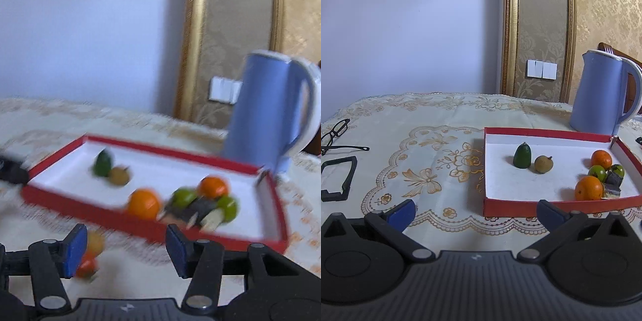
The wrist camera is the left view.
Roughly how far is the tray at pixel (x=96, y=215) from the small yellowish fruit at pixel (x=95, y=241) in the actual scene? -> approx. 1.7 inches
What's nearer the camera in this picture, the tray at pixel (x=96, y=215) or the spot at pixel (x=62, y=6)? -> the tray at pixel (x=96, y=215)
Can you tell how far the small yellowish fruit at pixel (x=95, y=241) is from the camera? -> approx. 8.3 inches
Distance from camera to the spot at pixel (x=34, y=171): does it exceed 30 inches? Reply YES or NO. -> NO
